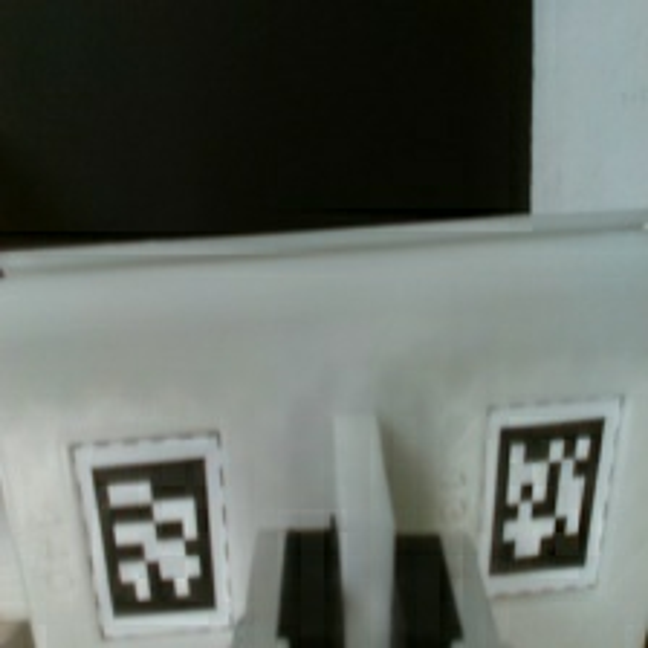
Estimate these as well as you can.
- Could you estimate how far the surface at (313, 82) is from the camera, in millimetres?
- 127 millimetres
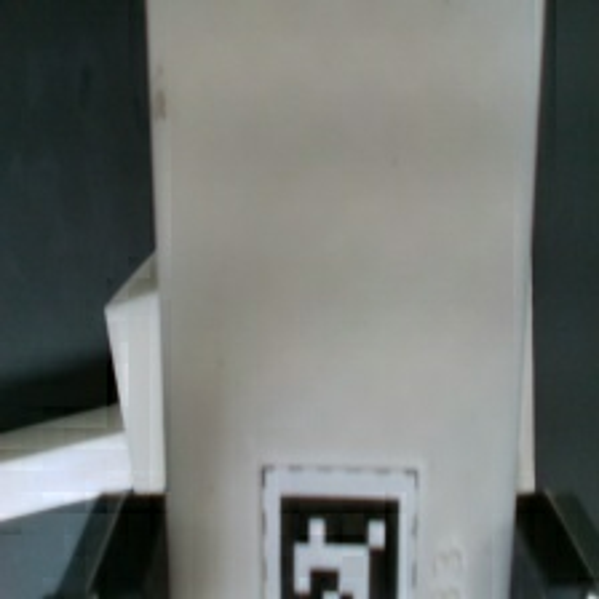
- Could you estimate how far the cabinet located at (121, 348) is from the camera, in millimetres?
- 162 millimetres
